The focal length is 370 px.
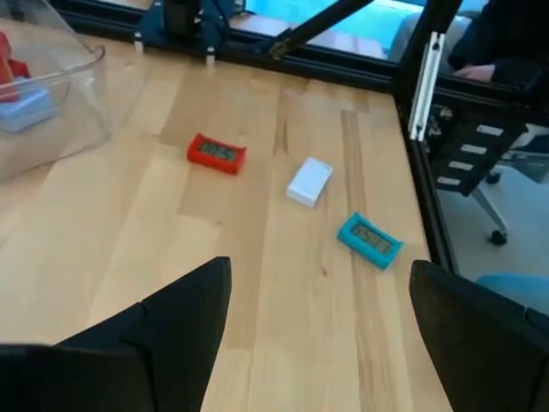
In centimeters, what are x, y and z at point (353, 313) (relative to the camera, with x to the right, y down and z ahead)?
(7.7, 10.3, 35.3)

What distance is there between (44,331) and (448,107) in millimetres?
638

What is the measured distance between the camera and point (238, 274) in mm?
358

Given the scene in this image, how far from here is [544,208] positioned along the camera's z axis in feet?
5.647

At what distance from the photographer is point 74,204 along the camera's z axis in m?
0.378

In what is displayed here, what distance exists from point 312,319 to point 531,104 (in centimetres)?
55.8

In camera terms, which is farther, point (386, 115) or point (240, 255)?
point (386, 115)

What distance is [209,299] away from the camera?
8.6cm

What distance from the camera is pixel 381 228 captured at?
1.398 ft

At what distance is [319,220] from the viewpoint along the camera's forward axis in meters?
0.418

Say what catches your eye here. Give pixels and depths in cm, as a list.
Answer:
- red block [215,153]: 43.8 cm
- teal block [370,239]: 39.7 cm
- white block [309,181]: 43.3 cm

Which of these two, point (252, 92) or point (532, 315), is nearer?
point (532, 315)

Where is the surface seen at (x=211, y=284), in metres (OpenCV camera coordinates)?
(-0.015, 0.018, 0.087)

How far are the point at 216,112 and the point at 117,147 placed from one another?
13.8 cm

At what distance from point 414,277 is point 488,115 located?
2.058ft

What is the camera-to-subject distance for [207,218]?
394mm

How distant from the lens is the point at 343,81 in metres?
0.598
